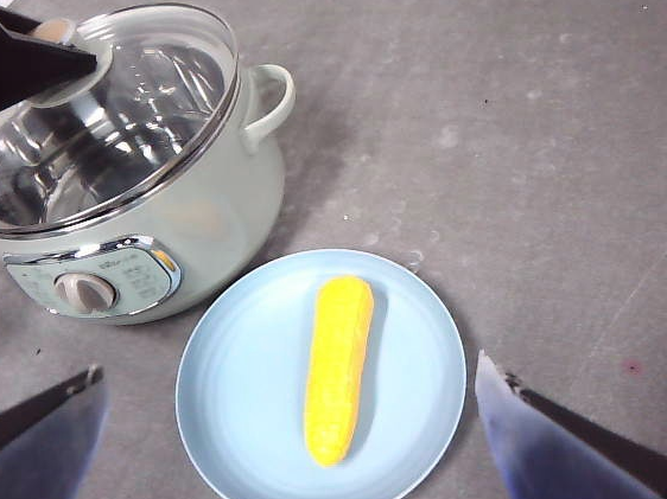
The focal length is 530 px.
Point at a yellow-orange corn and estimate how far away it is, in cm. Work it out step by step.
Location: (337, 364)
Edges: (325, 466), (348, 275)
Apparent size = √((348 - 325)² + (466 - 275)²) = 192 px
Physical size ≈ 13.1 cm
Depth = focal length · physical size / apparent size = 530 · 13.1 / 192 = 36.2 cm
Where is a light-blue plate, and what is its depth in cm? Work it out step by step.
Location: (241, 386)
Edges: (176, 387), (465, 387)
Apparent size = 465 - 176 = 289 px
Physical size ≈ 19.7 cm
Depth = focal length · physical size / apparent size = 530 · 19.7 / 289 = 36.1 cm
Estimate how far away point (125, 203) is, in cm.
33.7
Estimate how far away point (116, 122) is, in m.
0.494
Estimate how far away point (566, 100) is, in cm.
47.2
